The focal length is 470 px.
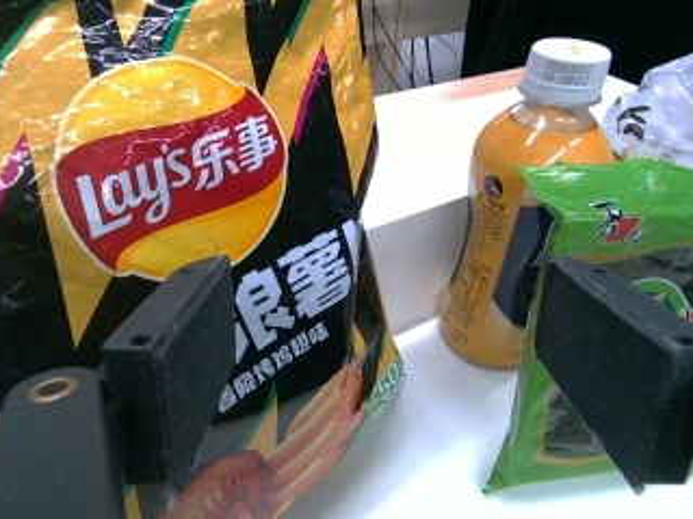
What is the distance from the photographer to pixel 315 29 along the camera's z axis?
0.145 metres

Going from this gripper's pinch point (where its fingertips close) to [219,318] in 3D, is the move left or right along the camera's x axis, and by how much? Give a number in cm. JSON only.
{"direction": "left", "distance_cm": 3.2}

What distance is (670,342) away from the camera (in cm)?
6.8

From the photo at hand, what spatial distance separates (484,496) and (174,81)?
210 millimetres

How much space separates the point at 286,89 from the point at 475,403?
0.190 metres

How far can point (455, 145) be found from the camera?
1.557 ft

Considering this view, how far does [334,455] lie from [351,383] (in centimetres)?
3.2

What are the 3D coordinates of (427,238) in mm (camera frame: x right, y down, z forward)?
(44, -11, 258)

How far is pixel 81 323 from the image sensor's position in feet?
0.359

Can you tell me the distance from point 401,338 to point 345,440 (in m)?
0.109

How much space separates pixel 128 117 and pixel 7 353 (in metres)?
0.060

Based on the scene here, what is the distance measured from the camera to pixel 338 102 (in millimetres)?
150

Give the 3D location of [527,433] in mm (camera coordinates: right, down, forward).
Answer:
(74, 72, 194)

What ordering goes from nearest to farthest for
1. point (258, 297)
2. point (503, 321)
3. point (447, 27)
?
point (258, 297) < point (503, 321) < point (447, 27)

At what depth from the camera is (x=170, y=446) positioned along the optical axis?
0.068 meters

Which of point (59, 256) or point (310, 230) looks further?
point (310, 230)

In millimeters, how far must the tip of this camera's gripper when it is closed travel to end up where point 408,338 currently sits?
176

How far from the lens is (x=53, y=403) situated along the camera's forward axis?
0.060 metres

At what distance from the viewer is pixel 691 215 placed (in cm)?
16.7

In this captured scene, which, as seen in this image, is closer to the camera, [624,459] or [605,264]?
[624,459]

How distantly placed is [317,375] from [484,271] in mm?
119

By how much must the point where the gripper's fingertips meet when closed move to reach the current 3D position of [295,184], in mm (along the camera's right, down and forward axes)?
(-22, -29, 24)

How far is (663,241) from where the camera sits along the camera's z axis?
6.71 inches

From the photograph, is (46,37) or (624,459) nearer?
(624,459)

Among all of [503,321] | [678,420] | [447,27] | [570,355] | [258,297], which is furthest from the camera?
[447,27]

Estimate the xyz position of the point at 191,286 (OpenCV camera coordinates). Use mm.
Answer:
(-28, 5, 84)

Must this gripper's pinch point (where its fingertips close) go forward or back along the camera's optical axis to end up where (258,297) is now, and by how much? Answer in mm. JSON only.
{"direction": "forward", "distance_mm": 22}
